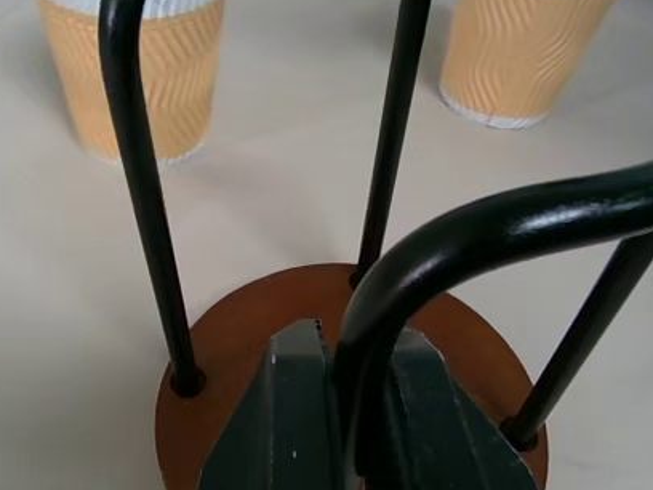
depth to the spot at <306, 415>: 2.6 inches.
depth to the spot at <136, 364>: 7.4 inches.
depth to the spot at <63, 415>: 6.8 inches.
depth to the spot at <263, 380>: 2.9 inches.
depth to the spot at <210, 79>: 9.6 inches.
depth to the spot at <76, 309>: 7.8 inches.
